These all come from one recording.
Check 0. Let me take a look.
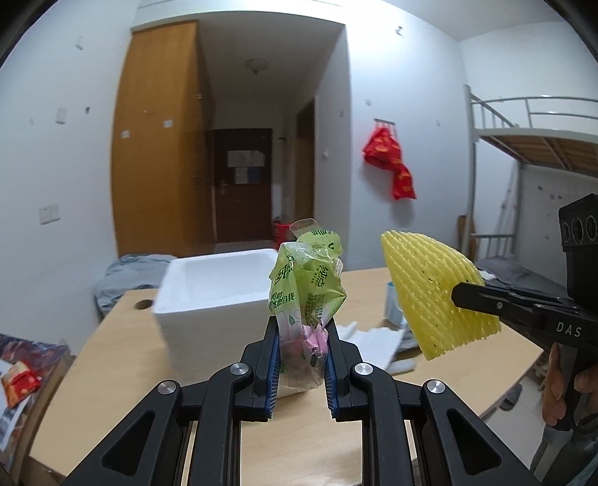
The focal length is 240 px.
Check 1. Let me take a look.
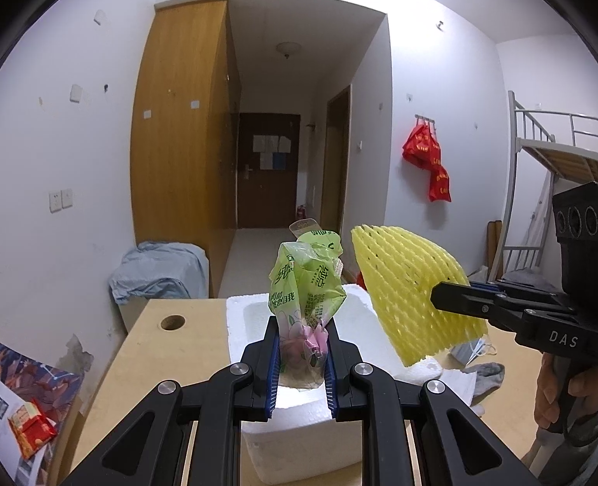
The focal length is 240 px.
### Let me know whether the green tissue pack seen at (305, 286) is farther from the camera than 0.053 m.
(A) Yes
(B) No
A

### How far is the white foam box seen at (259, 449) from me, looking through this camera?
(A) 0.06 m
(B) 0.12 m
B

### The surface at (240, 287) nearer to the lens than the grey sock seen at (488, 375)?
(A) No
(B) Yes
A

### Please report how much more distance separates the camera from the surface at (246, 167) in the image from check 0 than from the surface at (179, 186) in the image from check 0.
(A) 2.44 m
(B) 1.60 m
A

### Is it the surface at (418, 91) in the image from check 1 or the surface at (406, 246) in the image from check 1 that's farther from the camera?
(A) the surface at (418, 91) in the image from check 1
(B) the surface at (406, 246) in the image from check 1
A

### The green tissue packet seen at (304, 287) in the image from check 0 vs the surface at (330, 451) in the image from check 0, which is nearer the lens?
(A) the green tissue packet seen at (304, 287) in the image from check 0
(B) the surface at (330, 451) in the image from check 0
A

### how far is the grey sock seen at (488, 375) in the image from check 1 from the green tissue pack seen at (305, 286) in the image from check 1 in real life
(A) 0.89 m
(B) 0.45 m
B

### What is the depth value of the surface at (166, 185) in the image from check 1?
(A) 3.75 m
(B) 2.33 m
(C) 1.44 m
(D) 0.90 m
C

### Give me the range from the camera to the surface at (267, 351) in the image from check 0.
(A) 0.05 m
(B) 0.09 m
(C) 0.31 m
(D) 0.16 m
B

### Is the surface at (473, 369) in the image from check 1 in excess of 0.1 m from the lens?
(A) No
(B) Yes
B

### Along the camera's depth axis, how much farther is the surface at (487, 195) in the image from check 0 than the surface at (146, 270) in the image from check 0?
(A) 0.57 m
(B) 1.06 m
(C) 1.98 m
A

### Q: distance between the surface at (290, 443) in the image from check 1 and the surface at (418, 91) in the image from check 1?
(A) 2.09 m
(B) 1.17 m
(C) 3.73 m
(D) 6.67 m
A

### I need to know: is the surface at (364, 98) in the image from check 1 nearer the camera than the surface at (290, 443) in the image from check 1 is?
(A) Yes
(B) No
B

